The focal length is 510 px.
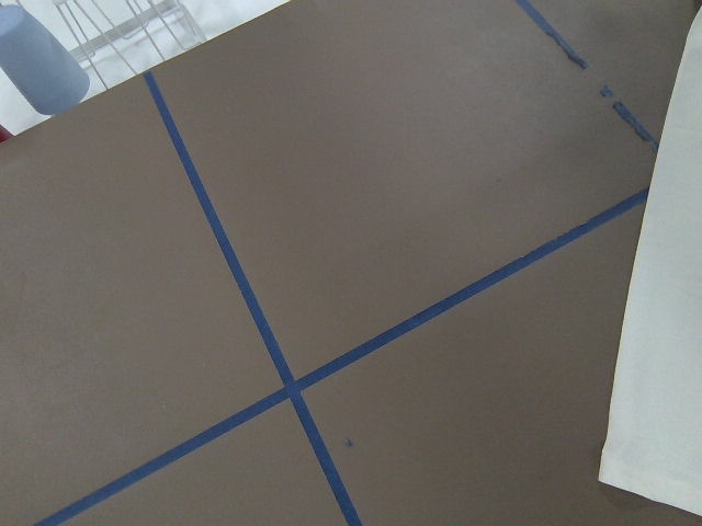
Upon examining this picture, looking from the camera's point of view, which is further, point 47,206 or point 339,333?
point 47,206

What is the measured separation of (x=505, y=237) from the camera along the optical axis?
1.571 feet

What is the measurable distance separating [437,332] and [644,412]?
17.2 cm

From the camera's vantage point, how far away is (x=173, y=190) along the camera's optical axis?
1.768ft

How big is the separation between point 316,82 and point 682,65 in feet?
1.236

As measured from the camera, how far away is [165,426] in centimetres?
45.2

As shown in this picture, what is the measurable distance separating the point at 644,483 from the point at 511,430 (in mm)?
100

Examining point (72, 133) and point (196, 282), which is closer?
point (196, 282)

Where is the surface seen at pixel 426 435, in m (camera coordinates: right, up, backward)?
(0.062, -0.141, -0.425)

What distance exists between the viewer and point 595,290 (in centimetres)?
44.8

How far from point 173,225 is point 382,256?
0.717 feet

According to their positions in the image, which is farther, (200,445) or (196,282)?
(196,282)

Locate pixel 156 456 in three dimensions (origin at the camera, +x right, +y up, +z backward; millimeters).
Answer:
(-169, -165, -441)

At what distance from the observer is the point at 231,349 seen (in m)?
0.468

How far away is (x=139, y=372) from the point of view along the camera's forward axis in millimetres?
475

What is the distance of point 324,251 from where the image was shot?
0.496m

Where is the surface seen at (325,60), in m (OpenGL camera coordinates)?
(-0.030, 0.236, -0.587)

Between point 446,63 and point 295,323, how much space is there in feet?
1.091

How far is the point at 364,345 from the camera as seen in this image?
45.5 centimetres

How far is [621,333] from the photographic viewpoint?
1.398ft

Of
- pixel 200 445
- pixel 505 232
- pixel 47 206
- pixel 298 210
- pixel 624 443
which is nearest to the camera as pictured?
pixel 624 443

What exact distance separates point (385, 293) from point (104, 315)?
27.6 cm

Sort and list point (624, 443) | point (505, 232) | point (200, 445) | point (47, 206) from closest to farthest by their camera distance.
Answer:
point (624, 443)
point (200, 445)
point (505, 232)
point (47, 206)
